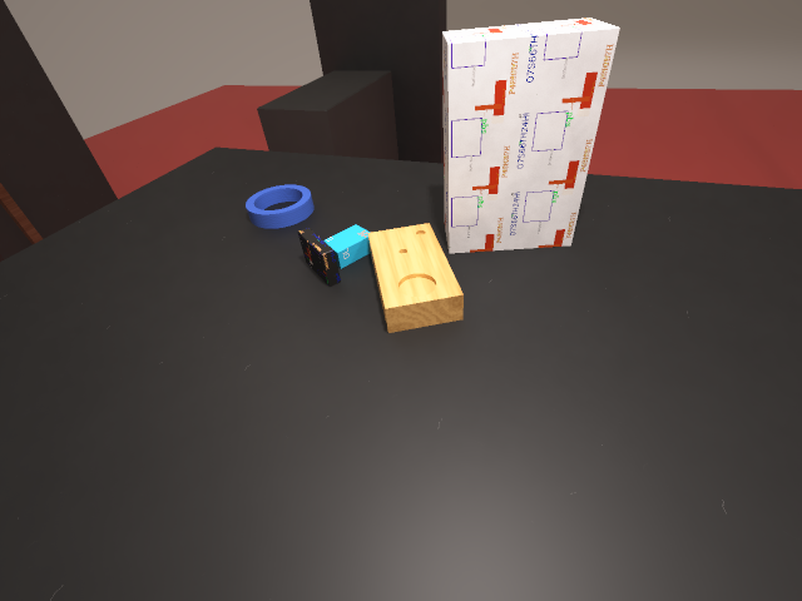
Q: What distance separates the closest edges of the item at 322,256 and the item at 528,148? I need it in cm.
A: 14.3 cm
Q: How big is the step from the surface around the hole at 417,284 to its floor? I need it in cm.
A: 0.6 cm
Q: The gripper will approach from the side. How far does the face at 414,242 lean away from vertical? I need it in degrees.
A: 88°
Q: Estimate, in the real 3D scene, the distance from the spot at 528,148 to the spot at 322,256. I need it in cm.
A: 25.4 cm
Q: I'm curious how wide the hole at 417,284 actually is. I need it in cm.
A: 4.0 cm
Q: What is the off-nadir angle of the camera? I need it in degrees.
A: 50°
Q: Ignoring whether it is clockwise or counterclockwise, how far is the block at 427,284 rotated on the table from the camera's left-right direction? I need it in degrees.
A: 80°
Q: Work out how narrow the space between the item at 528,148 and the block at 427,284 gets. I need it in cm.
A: 1.8 cm
